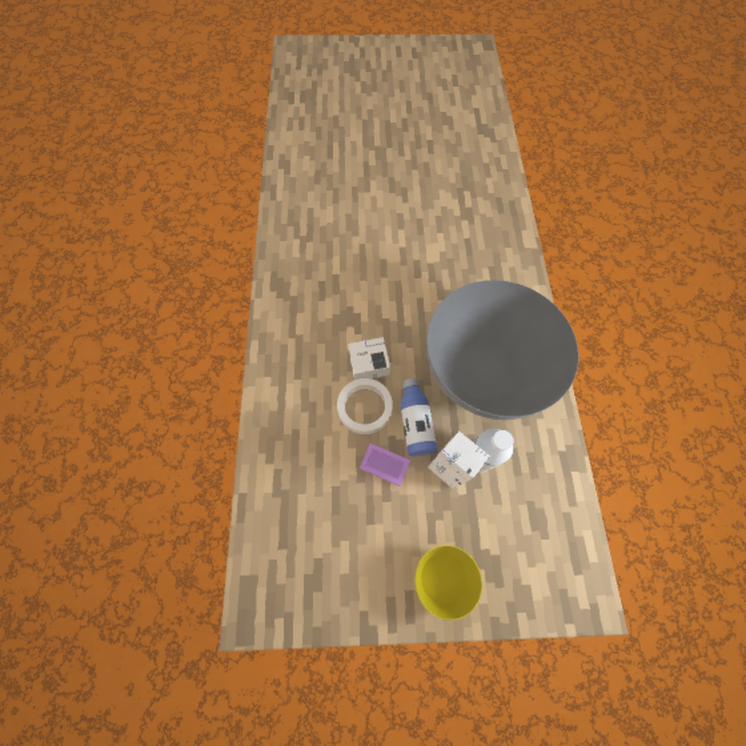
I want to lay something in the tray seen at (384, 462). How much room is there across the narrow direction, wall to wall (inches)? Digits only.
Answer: 1.2
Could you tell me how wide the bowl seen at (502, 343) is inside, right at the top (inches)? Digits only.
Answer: 9.9
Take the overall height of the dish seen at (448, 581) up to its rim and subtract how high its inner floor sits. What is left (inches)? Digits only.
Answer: 1.6
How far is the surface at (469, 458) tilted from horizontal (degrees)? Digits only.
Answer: 0
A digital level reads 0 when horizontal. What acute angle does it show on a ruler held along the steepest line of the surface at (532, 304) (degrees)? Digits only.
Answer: 77
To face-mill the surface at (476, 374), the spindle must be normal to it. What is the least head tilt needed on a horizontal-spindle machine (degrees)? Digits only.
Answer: 90
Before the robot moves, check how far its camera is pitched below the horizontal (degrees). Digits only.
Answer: 68
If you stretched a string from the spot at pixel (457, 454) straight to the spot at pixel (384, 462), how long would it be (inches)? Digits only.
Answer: 6.8
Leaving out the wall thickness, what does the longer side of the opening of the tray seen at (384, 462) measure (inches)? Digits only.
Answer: 2.4
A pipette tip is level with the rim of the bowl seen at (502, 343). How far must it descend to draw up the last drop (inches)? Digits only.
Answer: 4.7
